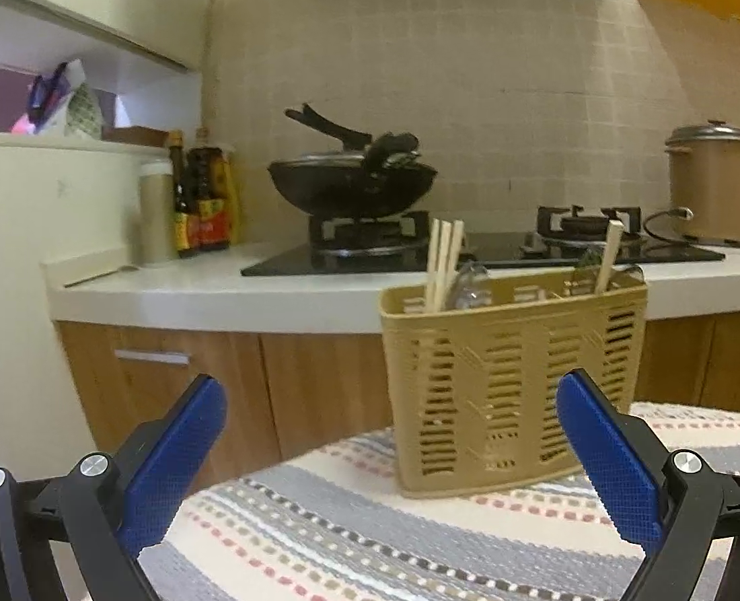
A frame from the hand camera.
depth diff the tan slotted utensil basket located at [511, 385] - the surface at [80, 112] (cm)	-44
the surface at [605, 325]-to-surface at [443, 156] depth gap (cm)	72
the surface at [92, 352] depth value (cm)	55
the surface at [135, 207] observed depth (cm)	76
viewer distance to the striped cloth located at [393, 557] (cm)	23
